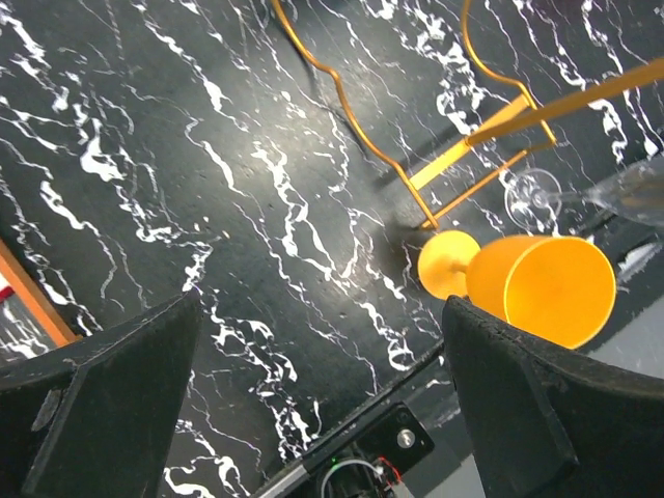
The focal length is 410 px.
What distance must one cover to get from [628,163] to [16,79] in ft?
2.071

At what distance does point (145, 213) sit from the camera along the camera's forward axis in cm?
38.5

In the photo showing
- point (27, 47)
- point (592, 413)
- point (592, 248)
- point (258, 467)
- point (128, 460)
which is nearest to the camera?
point (592, 413)

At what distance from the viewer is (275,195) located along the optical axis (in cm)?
40.2

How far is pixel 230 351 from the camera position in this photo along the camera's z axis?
1.343ft

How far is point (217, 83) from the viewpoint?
384mm

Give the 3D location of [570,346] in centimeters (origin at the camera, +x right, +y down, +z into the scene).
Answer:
(17.0, 6.5, 27.9)

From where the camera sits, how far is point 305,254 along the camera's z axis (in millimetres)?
412

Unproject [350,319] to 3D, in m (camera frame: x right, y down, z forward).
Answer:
(0.027, 0.070, 0.425)

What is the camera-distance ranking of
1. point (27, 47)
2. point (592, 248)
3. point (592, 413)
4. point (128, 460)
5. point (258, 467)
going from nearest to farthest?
point (592, 413)
point (128, 460)
point (592, 248)
point (27, 47)
point (258, 467)

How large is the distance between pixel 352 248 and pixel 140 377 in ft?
1.075

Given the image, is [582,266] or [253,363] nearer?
[582,266]

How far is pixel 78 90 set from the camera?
0.366m

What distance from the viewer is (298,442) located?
430 millimetres

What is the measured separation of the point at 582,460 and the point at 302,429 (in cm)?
39.8

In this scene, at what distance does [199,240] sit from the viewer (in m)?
0.395

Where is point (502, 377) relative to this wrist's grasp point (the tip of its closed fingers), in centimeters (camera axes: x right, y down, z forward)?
(4.4, 1.1, -5.3)

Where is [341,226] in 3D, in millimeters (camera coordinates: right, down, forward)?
(18, -25, 415)

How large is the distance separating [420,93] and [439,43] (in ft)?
0.182

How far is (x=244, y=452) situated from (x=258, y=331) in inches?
5.14

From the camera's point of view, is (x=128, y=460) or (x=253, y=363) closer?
(x=128, y=460)

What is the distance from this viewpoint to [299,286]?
0.414 metres

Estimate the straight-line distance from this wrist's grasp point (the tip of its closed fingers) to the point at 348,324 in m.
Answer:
0.283

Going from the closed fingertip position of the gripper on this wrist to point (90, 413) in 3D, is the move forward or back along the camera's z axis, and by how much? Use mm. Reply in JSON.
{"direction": "back", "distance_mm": 69}

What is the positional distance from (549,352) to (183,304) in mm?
104

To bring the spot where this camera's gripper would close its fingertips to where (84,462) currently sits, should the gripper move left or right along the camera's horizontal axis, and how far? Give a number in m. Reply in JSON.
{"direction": "left", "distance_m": 0.045}

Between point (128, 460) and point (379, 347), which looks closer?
point (128, 460)
